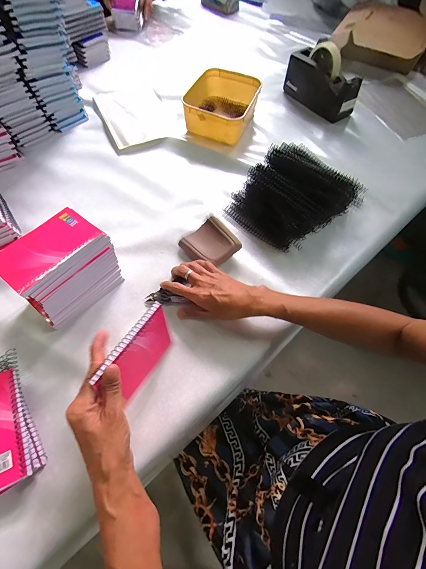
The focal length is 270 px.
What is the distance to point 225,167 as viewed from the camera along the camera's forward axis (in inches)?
24.48

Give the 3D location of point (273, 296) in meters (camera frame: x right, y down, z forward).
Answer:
(0.088, 0.018, 0.391)

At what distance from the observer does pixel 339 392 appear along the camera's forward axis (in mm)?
1167

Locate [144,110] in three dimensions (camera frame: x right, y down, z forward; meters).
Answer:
(-0.187, -0.476, 0.731)

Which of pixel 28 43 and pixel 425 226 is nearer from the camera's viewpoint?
pixel 28 43

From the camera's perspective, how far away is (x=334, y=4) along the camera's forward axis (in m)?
1.040

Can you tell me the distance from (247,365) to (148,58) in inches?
42.63

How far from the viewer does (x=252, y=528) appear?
375 millimetres

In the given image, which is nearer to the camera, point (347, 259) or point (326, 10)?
point (347, 259)

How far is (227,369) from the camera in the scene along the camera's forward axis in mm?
395

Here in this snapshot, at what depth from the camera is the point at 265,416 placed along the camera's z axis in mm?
495

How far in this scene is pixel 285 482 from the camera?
36.5 cm

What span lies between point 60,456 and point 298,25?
1.439m

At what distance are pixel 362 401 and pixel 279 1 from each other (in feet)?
6.790

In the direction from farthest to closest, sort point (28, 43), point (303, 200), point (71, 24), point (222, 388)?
1. point (71, 24)
2. point (28, 43)
3. point (303, 200)
4. point (222, 388)

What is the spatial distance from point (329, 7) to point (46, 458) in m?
1.672

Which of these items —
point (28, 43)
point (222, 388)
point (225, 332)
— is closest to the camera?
point (222, 388)

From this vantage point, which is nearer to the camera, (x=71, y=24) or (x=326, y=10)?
(x=71, y=24)

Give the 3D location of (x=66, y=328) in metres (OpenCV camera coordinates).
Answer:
(-0.227, 0.069, 0.416)

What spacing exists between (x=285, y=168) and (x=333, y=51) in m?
0.443

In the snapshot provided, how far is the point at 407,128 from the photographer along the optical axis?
726 millimetres

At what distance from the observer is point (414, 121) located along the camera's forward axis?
734 mm

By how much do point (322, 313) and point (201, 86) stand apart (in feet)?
2.311
